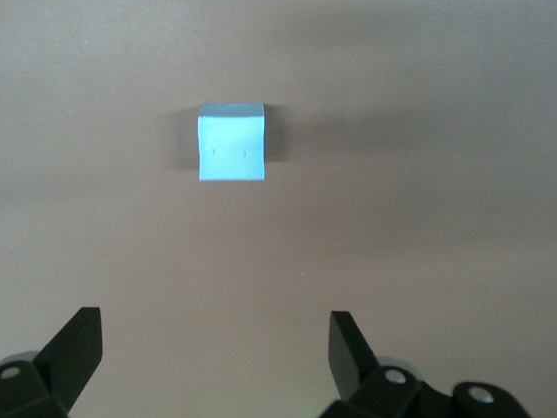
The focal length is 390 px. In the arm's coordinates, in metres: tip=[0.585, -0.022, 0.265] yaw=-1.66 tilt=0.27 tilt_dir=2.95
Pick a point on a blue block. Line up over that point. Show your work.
Blue block: pixel (229, 127)
Going straight down, the gripper lands at: (234, 176)
Error right in the image ≈ -0.003 m
Error up in the image ≈ 0.045 m
Image right, in the arm's axes = (cos(yaw), sin(yaw)) = (cos(-1.66), sin(-1.66)) = (-0.089, -0.996)
Image up, in the arm's axes = (-sin(yaw), cos(yaw)) = (0.996, -0.089)
Move = error right × image right + error up × image up = -0.003 × (-0.089, -0.996) + 0.045 × (0.996, -0.089) = (0.045, -0.001) m
Target = tip + move = (0.585, -0.022) + (0.045, -0.001) = (0.630, -0.023) m
Length of the move = √(0.045² + (-0.001)²) = 0.045 m
Lined up before moving (within 0.02 m)? 0.045 ≥ 0.02, so no
